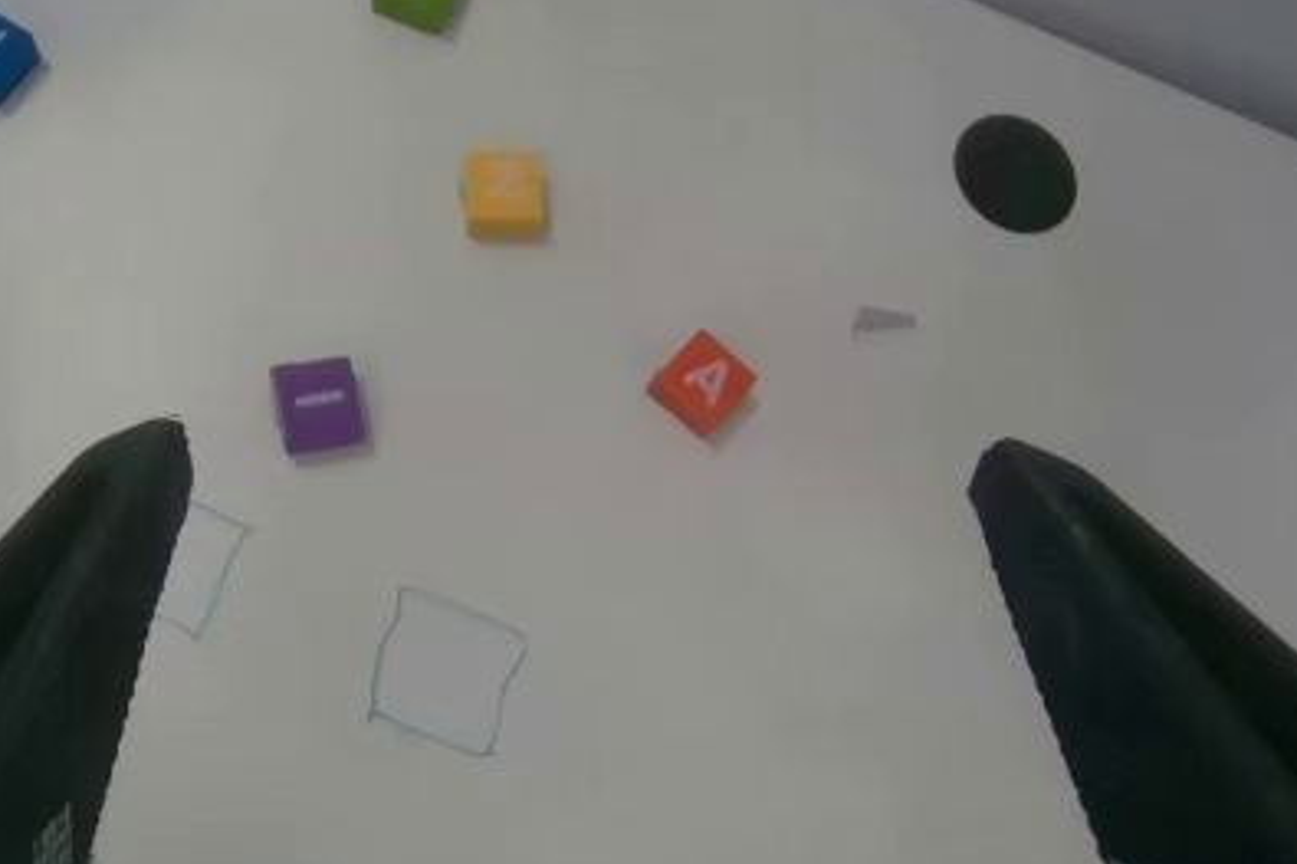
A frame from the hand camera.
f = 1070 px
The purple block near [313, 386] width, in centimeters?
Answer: 3.0 centimeters
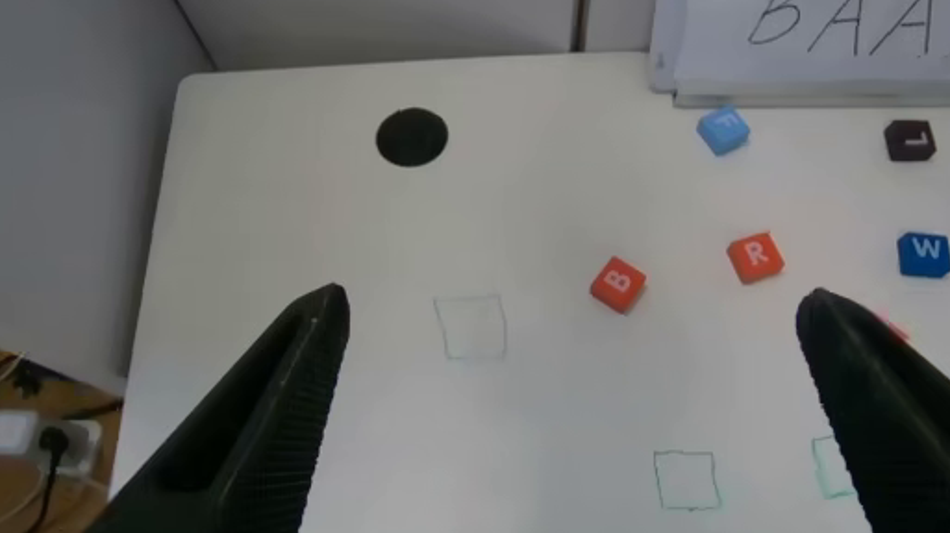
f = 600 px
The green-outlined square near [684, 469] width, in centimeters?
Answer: 4.0 centimeters
